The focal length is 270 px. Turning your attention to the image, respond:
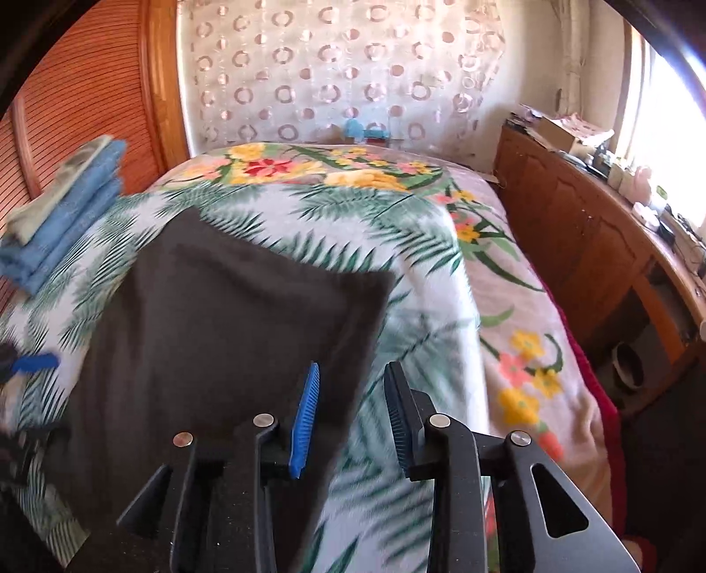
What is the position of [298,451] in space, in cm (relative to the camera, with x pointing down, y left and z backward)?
(4.2, 1.5, -7.0)

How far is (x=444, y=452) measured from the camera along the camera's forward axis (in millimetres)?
65

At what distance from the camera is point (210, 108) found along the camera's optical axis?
4.898 ft

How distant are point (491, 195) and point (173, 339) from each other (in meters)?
1.147

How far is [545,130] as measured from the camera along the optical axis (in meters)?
1.056

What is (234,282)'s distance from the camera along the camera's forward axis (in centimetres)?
18.8

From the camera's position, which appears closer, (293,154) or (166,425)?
(166,425)

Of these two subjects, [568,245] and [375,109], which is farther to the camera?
[375,109]

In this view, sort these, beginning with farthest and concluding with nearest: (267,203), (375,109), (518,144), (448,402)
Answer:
(375,109) → (518,144) → (267,203) → (448,402)

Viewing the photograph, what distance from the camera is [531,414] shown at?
1.193ft

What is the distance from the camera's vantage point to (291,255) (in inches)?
8.81

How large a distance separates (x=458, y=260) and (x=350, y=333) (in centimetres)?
12.5

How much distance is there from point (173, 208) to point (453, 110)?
1.846 m

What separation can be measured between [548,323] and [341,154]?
103.1 cm

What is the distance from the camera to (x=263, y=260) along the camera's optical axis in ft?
0.687

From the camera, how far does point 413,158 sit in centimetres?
112.8

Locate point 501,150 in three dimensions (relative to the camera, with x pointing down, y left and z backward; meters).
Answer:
(-1.062, -1.044, -1.507)
